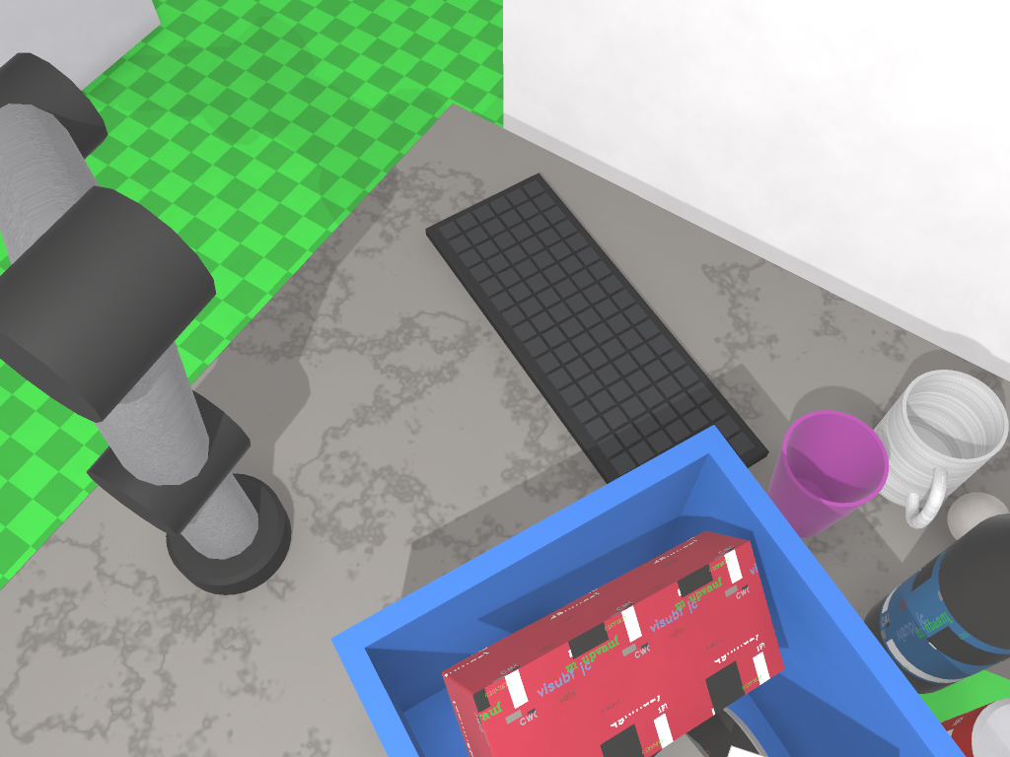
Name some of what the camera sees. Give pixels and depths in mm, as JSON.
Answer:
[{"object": "mug", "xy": [946, 427], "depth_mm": 801}, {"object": "box", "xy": [624, 660], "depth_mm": 510}]

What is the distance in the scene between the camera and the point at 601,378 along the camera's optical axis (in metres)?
0.831

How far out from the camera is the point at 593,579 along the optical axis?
68.9 cm

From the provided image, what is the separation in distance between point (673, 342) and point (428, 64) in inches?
49.08

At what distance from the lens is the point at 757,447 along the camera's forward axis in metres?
0.803

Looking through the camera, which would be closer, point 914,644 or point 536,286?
point 914,644

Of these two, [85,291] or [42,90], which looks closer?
[85,291]

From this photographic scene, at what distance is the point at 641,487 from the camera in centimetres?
56.6

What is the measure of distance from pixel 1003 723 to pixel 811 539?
0.212 m

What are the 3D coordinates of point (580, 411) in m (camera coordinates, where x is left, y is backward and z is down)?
(-0.065, -0.816, 0.028)

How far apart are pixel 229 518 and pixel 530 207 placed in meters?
0.419

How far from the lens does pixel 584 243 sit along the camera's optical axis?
0.900 m

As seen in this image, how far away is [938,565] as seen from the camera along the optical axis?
617 mm

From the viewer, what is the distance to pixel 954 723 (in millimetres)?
636

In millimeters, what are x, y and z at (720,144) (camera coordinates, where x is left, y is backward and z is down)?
(-225, -992, -244)

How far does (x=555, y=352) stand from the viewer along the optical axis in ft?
2.769

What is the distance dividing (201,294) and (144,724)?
0.435 metres

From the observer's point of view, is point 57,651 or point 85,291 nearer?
point 85,291
